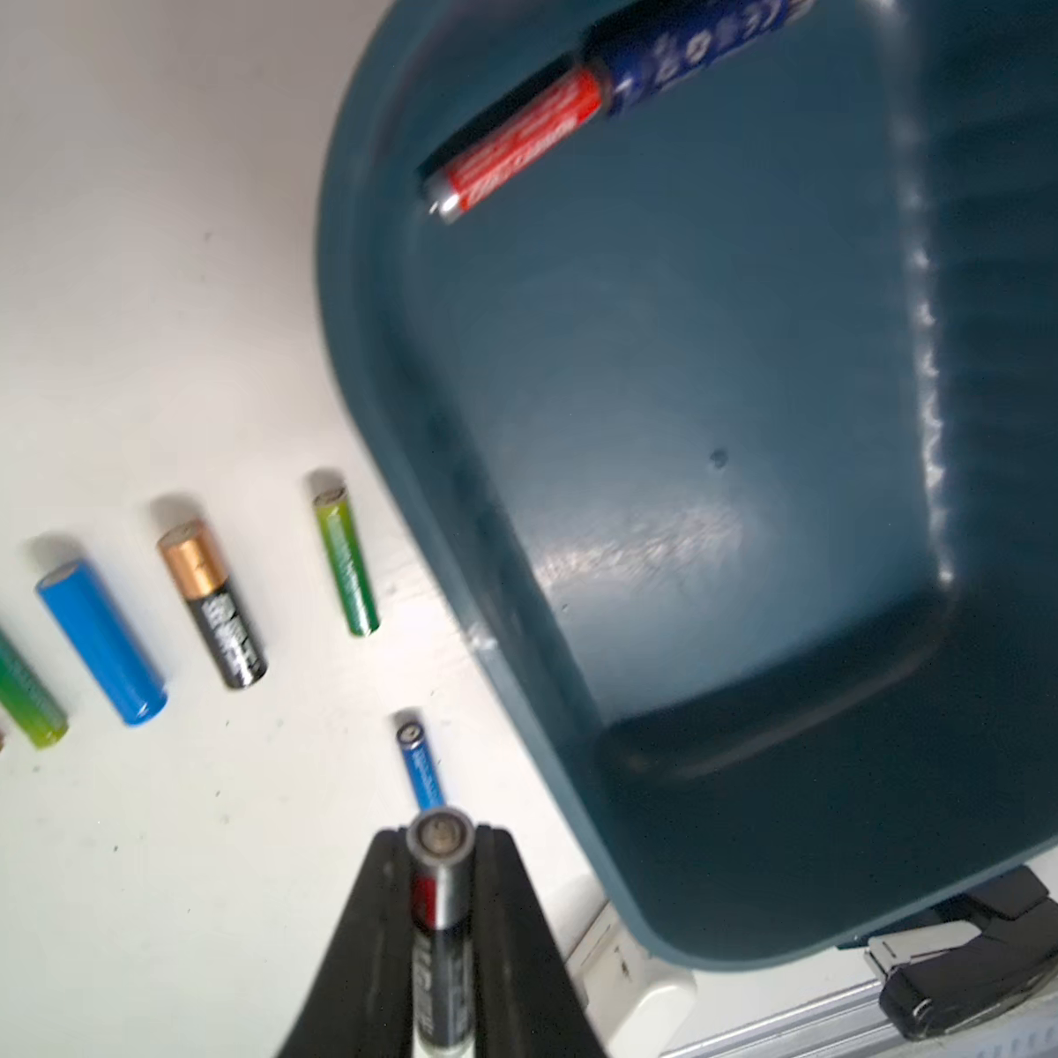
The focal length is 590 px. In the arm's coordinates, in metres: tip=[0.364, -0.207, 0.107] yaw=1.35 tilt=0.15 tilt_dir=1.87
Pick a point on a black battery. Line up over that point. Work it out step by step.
Black battery: at (443, 902)
Going straight down, the gripper lands at: (454, 857)
Error right in the picture ≈ -0.003 m
Error up in the picture ≈ 0.006 m (measured parallel to the ground, though from here the point appears below the landing spot)
Picture right, in the arm's axes = (cos(yaw), sin(yaw)) = (cos(1.35), sin(1.35)) = (0.219, 0.976)
Picture up, in the arm's axes = (-sin(yaw), cos(yaw)) = (-0.976, 0.219)
Move = error right · picture right + error up · picture up = -0.003 · (0.219, 0.976) + 0.006 · (-0.976, 0.219) = (-0.007, -0.002) m
Goal = tip + move = (0.364, -0.207) + (-0.007, -0.002) = (0.357, -0.209) m
Distance to move = √((-0.007)² + (-0.002)²) = 0.007 m
Lined up to begin with (within 0.02 m)? 0.007 < 0.02, so yes
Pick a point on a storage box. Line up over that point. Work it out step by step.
Storage box: at (924, 301)
Going straight down, the gripper lands at: (454, 857)
Error right in the picture ≈ 0.148 m
Error up in the picture ≈ 0.071 m
Picture right, in the arm's axes = (cos(yaw), sin(yaw)) = (cos(1.35), sin(1.35)) = (0.219, 0.976)
Picture up, in the arm's axes = (-sin(yaw), cos(yaw)) = (-0.976, 0.219)
Move = error right · picture right + error up · picture up = 0.148 · (0.219, 0.976) + 0.071 · (-0.976, 0.219) = (-0.037, 0.160) m
Goal = tip + move = (0.364, -0.207) + (-0.037, 0.160) = (0.327, -0.047) m
Distance to move = √((-0.037)² + 0.160²) = 0.164 m
Lined up to begin with (within 0.02 m)? 0.164 ≥ 0.02, so no
